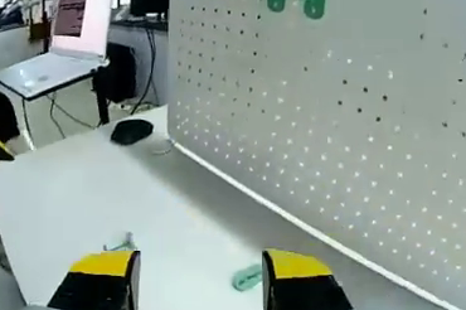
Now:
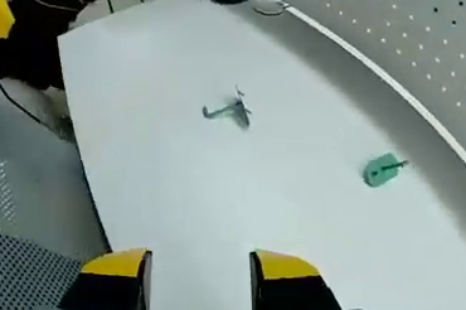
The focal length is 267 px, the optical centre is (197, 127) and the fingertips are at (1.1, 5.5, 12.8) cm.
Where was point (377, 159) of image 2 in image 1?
[243, 270]
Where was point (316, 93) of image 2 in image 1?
[193, 225]
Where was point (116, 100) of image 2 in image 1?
[38, 237]
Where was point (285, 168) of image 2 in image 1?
[167, 287]
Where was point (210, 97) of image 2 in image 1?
[108, 236]
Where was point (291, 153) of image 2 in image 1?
[172, 275]
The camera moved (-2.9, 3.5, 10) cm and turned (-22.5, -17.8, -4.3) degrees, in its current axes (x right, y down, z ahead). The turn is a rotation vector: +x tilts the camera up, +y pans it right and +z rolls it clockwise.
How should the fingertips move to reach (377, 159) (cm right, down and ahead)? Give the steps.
In image 1: (243, 270)
Lens distortion: too large to triangulate
Estimated depth ~ 21.2 cm
Right of the camera ~ 17.1 cm
Down from the camera ~ 3.1 cm
From the fingertips = (right, down, depth) - fingertips = (17.1, 3.1, 21.2) - (1.1, 5.5, 12.8) = (16.0, -2.4, 8.4) cm
Between the fingers? no
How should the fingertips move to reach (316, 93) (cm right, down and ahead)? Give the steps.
In image 1: (193, 225)
Lens distortion: too large to triangulate
Estimated depth ~ 28.5 cm
Right of the camera ~ 13.7 cm
Down from the camera ~ -3.9 cm
From the fingertips = (right, down, depth) - fingertips = (13.7, -3.9, 28.5) - (1.1, 5.5, 12.8) = (12.6, -9.4, 15.7) cm
Between the fingers? no
